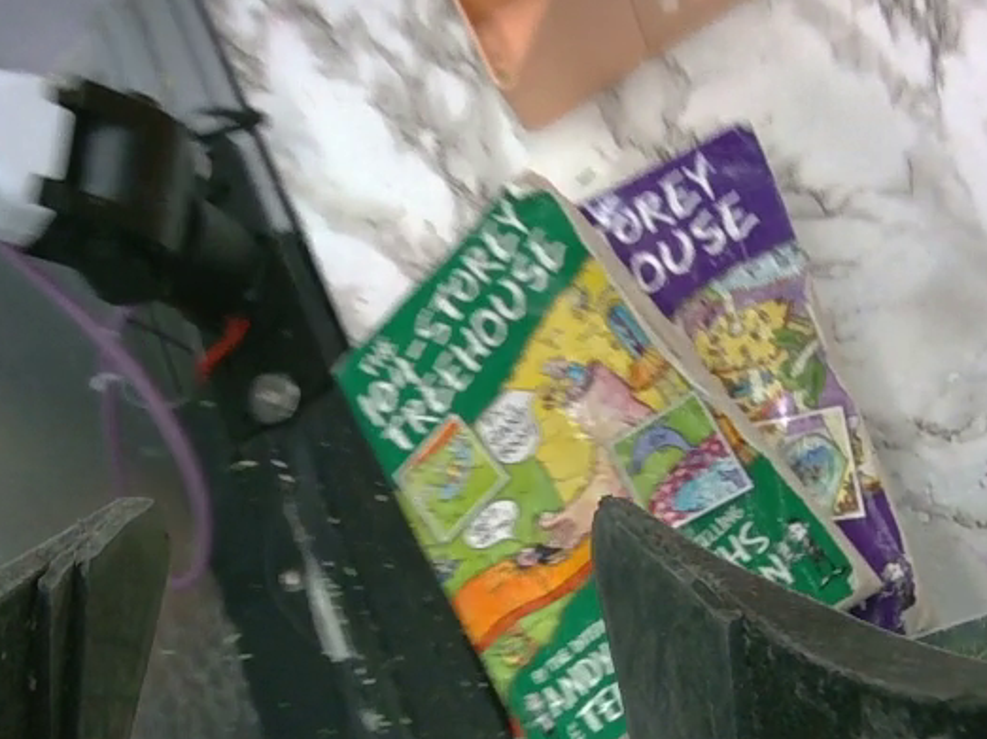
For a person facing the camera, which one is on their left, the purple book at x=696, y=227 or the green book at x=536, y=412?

The purple book.

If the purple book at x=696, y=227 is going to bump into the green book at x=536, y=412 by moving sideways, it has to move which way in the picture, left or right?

Left.

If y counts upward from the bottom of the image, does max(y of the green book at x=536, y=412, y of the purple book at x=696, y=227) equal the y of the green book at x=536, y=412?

No.

